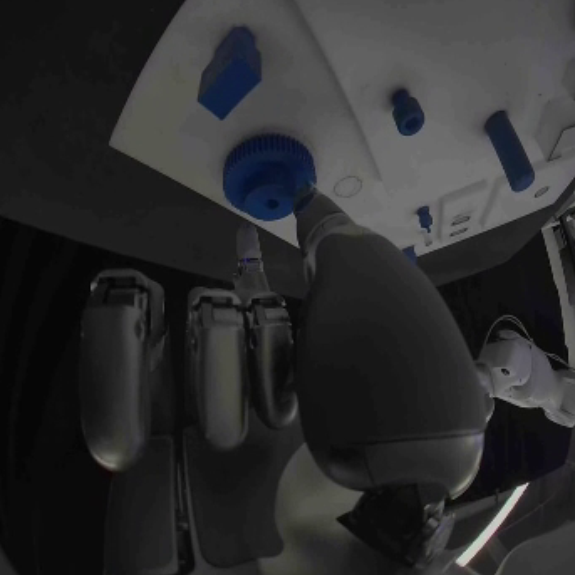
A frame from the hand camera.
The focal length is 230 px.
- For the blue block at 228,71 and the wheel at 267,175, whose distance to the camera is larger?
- The wheel is further.
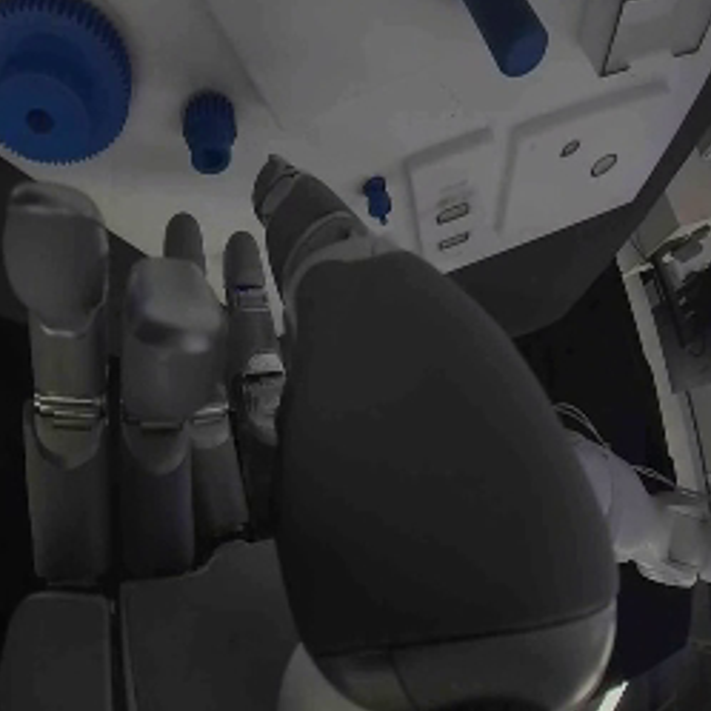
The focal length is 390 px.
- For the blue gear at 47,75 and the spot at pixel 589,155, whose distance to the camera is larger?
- The spot at pixel 589,155 is further.
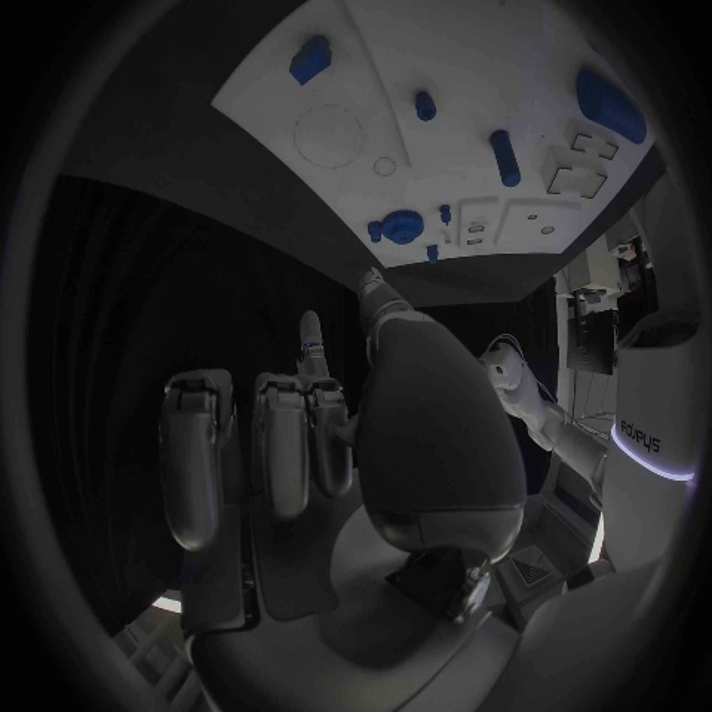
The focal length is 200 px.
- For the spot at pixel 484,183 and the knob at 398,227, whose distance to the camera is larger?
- The knob at 398,227 is further.
